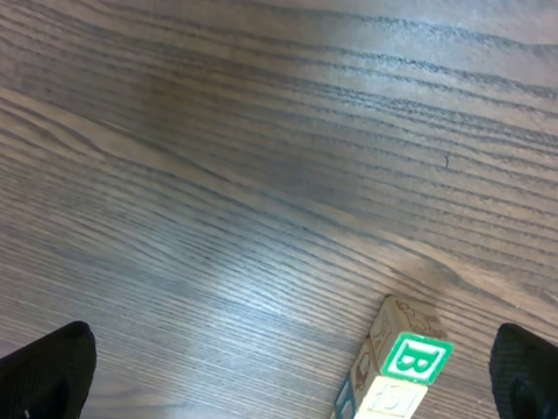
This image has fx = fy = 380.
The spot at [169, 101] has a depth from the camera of 17.2 cm.
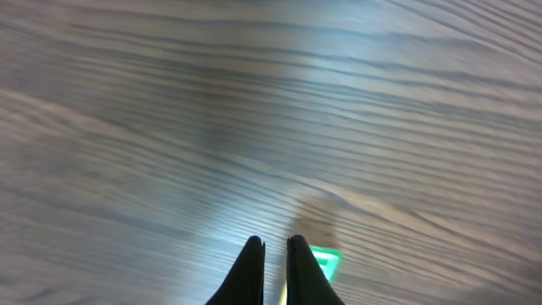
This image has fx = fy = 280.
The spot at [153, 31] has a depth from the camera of 16.4 cm.
